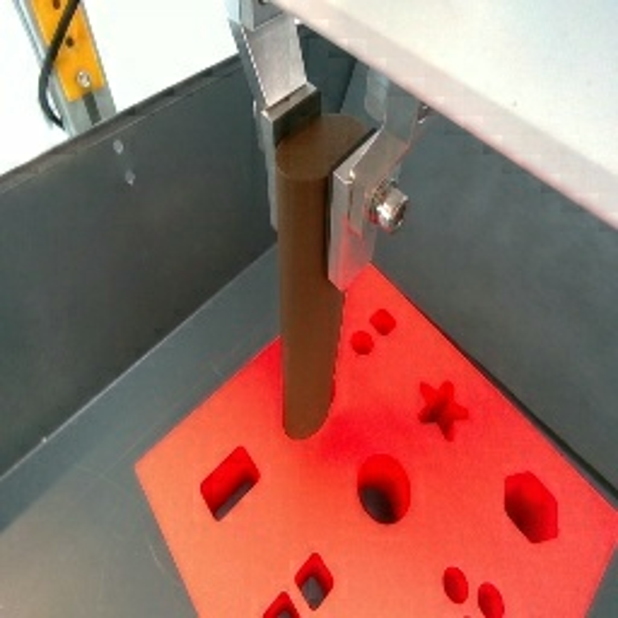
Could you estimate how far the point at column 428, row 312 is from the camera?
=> 372 millimeters
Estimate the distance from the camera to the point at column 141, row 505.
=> 286 millimeters
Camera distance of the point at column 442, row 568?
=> 224 millimeters
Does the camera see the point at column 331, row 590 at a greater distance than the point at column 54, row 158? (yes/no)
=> no
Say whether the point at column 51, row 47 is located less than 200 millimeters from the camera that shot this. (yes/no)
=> no
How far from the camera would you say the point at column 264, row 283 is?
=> 396 millimeters
